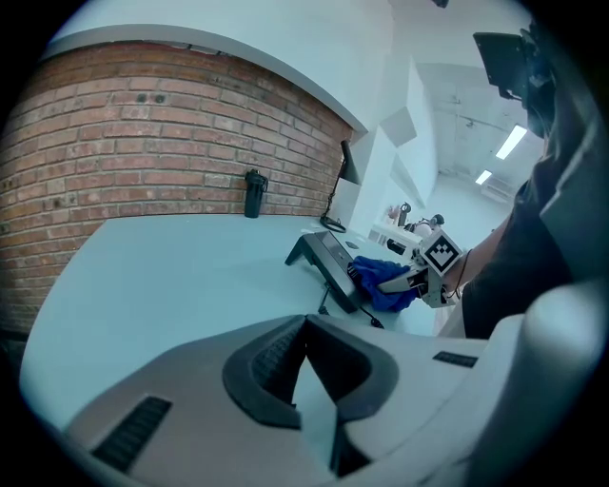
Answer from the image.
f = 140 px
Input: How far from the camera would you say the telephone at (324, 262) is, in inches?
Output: 11.7 in
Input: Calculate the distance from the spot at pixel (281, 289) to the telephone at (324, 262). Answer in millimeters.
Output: 106 mm
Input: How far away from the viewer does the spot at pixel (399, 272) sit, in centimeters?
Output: 28.4 cm
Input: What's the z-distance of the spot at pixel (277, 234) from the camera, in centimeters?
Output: 54.2 cm
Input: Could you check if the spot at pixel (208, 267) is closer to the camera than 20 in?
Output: Yes
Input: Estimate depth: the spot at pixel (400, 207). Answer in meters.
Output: 2.158 m
